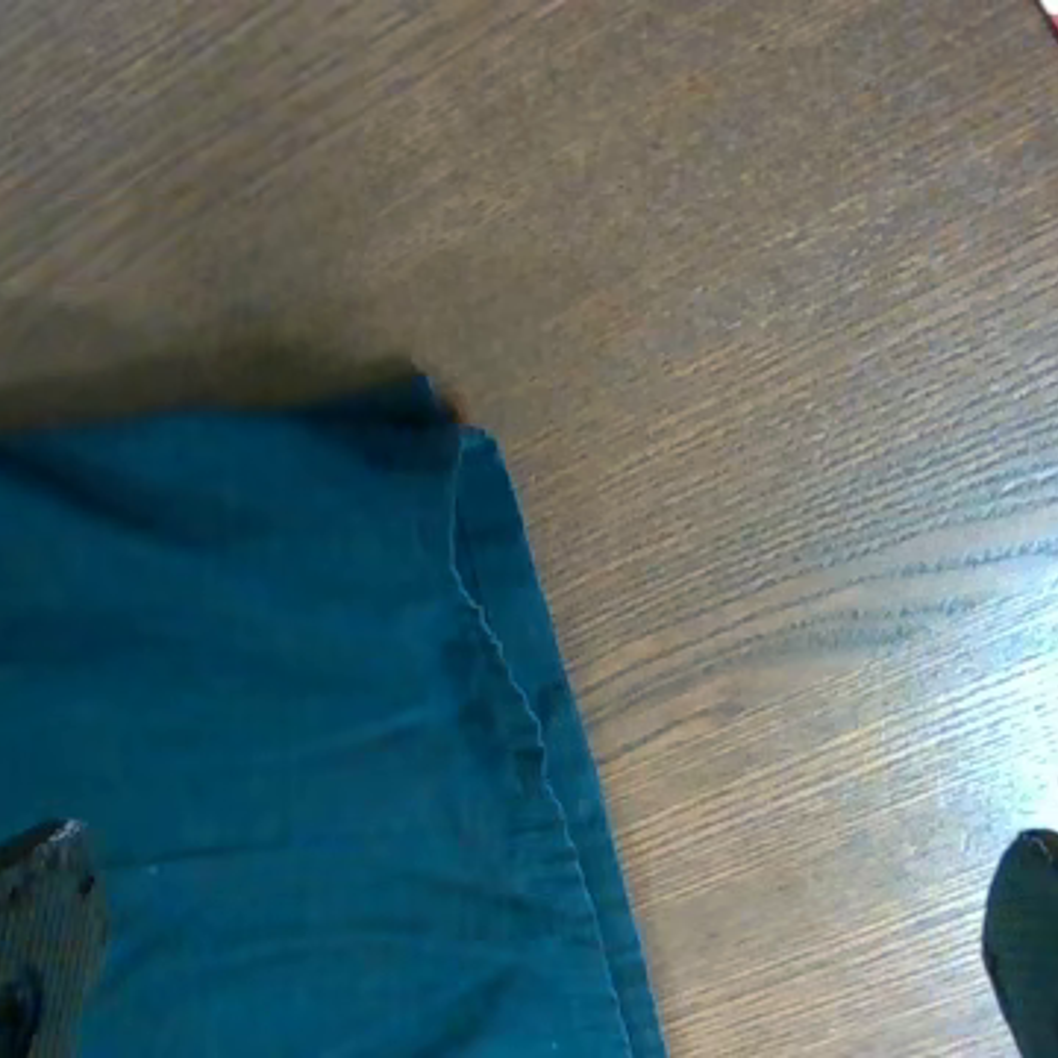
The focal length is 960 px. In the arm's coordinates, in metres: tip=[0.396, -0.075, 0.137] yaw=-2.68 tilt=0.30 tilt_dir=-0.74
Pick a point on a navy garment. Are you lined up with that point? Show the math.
Navy garment: at (177, 630)
Going straight down, the gripper lands at: (614, 577)
Offset right in the picture ≈ -0.118 m
Offset up in the picture ≈ -0.017 m
Picture right, in the arm's axes = (cos(yaw), sin(yaw)) = (cos(-2.68), sin(-2.68)) = (-0.895, -0.445)
Picture up, in the arm's axes = (-sin(yaw), cos(yaw)) = (0.445, -0.895)
Move = offset right · picture right + offset up · picture up = -0.118 · (-0.895, -0.445) + (-0.017) · (0.445, -0.895) = (0.098, 0.068) m
Goal = tip + move = (0.396, -0.075) + (0.098, 0.068) = (0.494, -0.007) m
Distance to move = √(0.098² + 0.068²) = 0.119 m
Lined up (within 0.02 m)? 0.119 ≥ 0.02, so no
